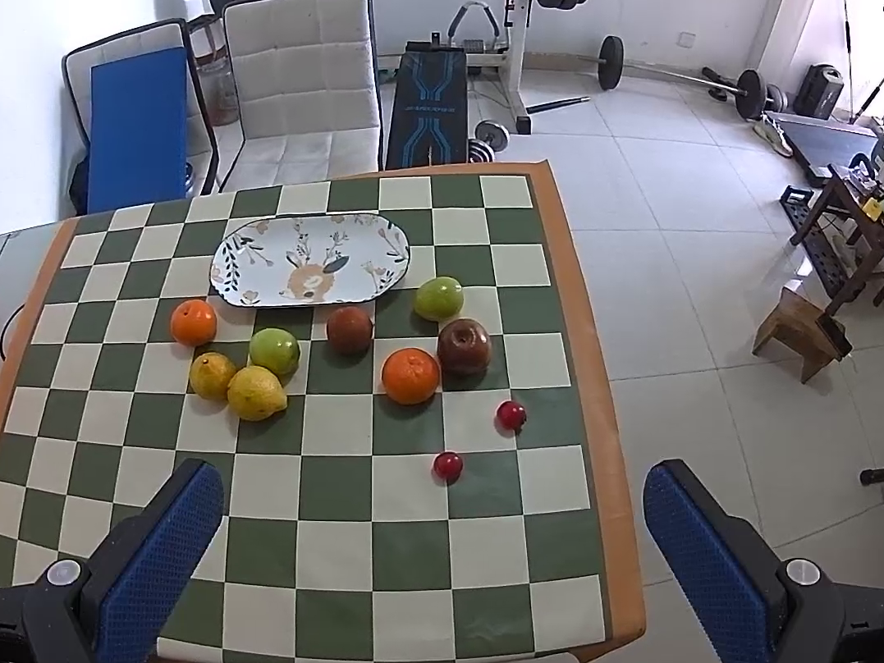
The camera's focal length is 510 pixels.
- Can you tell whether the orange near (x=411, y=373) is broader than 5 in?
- No.
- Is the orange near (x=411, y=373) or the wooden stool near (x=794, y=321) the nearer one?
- The orange.
